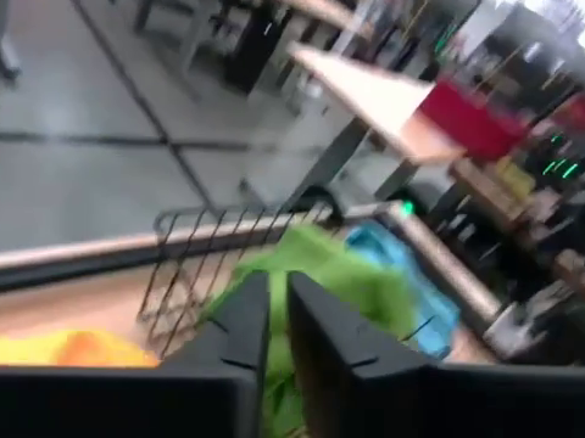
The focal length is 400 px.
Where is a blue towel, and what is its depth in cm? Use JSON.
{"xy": [371, 241], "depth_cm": 67.7}
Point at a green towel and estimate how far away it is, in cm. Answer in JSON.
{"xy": [368, 286], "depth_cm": 30.2}
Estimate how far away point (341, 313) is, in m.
0.078
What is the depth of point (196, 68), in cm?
331.4
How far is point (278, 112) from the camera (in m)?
3.567
